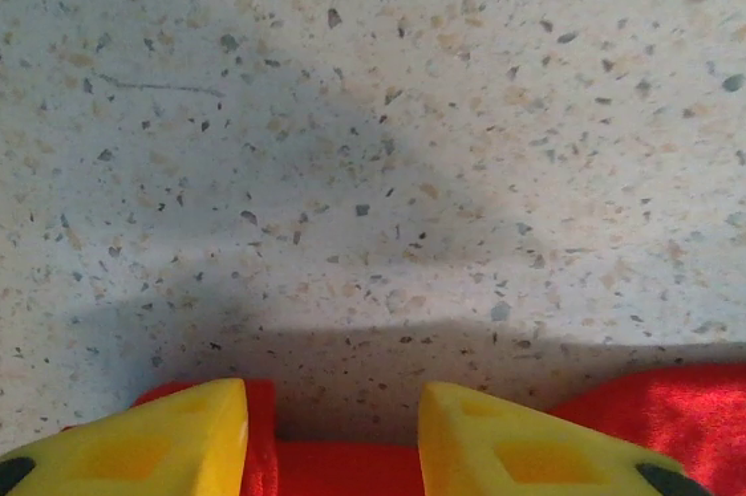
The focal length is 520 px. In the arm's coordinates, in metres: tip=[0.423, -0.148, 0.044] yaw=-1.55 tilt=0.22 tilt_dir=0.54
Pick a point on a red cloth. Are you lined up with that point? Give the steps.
Red cloth: pixel (343, 491)
Spot straight below the gripper: (346, 326)
Gap right in the image ≈ 0.002 m
Gap up in the image ≈ -0.023 m
Image right, in the arm's axes = (cos(yaw), sin(yaw)) = (cos(-1.55), sin(-1.55)) = (0.021, -1.000)
Image up, in the arm's axes = (-sin(yaw), cos(yaw)) = (1.000, 0.021)
Move = gap right × image right + gap up × image up = 0.002 × (0.021, -1.000) + (-0.023) × (1.000, 0.021) = (-0.023, -0.002) m
New position = tip + move = (0.423, -0.148) + (-0.023, -0.002) = (0.400, -0.150) m
Distance to move = √((-0.023)² + (-0.002)²) = 0.023 m
Lined up (within 0.02 m)? 0.023 ≥ 0.02, so no
